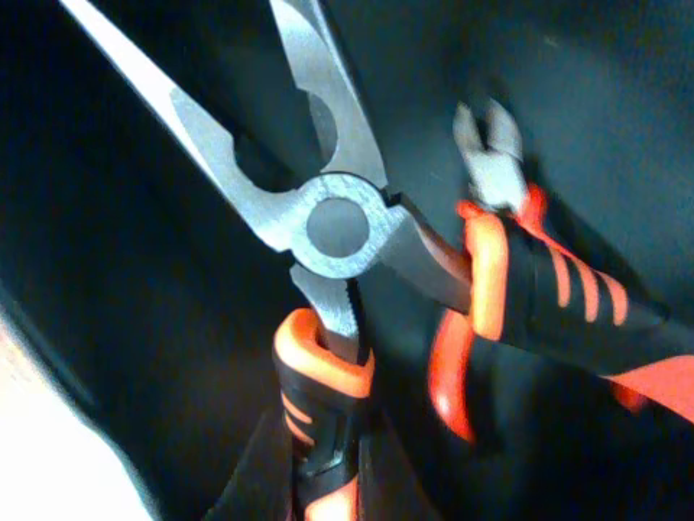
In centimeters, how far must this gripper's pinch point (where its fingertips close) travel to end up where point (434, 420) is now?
8.2

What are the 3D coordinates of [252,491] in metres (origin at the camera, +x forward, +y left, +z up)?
(0.061, 0.012, -0.030)

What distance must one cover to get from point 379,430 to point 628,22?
13.4cm

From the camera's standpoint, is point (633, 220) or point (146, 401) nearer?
point (146, 401)

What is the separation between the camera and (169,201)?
146 mm

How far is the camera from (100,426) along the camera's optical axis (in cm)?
7.9

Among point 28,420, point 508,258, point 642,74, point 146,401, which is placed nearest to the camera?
point 508,258

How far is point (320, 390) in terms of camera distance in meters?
0.075

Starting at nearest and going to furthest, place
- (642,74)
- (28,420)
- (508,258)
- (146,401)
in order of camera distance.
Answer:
(508,258) < (146,401) < (642,74) < (28,420)

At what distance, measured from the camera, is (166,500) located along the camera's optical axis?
3.31 inches

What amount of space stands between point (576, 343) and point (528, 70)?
3.81 inches

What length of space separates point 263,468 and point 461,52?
125mm

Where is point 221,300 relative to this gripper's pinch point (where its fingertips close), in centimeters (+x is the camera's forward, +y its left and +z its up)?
(5.7, 3.6, 2.2)

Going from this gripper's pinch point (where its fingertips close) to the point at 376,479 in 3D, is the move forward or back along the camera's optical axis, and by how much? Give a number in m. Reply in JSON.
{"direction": "back", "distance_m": 0.030}

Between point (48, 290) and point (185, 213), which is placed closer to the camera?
point (48, 290)

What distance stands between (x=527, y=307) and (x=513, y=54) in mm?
98

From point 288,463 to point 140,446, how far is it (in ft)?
0.111

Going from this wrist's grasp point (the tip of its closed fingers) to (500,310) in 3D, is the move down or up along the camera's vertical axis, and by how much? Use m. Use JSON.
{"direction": "up", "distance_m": 0.027}

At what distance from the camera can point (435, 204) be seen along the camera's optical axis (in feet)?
0.494

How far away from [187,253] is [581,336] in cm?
11.4

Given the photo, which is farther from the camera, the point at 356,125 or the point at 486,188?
the point at 486,188

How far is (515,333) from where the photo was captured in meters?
0.073

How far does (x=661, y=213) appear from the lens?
0.148 metres

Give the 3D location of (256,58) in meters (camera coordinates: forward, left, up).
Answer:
(0.140, 0.027, 0.061)

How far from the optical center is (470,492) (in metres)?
0.172

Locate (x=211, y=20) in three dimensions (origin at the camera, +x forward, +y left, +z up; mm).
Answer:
(137, 40, 72)

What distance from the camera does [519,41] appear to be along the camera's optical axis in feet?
0.453
